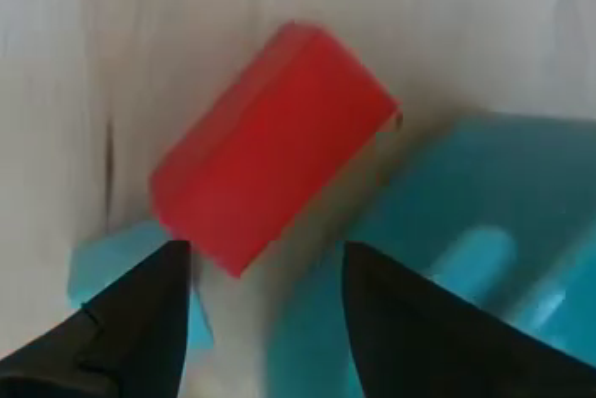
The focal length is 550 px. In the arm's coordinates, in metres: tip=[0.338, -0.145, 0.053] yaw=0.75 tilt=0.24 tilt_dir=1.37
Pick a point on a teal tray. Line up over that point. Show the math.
Teal tray: at (552, 283)
Where the gripper would land: (232, 217)
Gap right in the picture ≈ 0.051 m
Gap up in the picture ≈ -0.001 m
Picture right, in the arm's axes = (cos(yaw), sin(yaw)) = (cos(0.75), sin(0.75)) = (0.732, 0.682)
Picture up, in the arm's axes = (-sin(yaw), cos(yaw)) = (-0.682, 0.732)
Move = gap right × picture right + gap up × picture up = 0.051 × (0.732, 0.682) + (-0.001) × (-0.682, 0.732) = (0.038, 0.034) m
Target = tip + move = (0.338, -0.145) + (0.038, 0.034) = (0.376, -0.111) m
Length of the move = √(0.038² + 0.034²) = 0.051 m
Already lined up (within 0.02 m)? 0.051 ≥ 0.02, so no
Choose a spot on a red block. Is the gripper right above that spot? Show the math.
Red block: at (271, 144)
Where the gripper would land: (232, 217)
Gap right in the picture ≈ 0.009 m
Gap up in the picture ≈ 0.019 m
Picture right, in the arm's axes = (cos(yaw), sin(yaw)) = (cos(0.75), sin(0.75)) = (0.732, 0.682)
Picture up, in the arm's axes = (-sin(yaw), cos(yaw)) = (-0.682, 0.732)
Move = gap right × picture right + gap up × picture up = 0.009 × (0.732, 0.682) + 0.019 × (-0.682, 0.732) = (-0.006, 0.020) m
Target = tip + move = (0.338, -0.145) + (-0.006, 0.020) = (0.332, -0.125) m
Length of the move = √((-0.006)² + 0.020²) = 0.021 m
Lined up (within 0.02 m)? 0.021 ≥ 0.02, so no
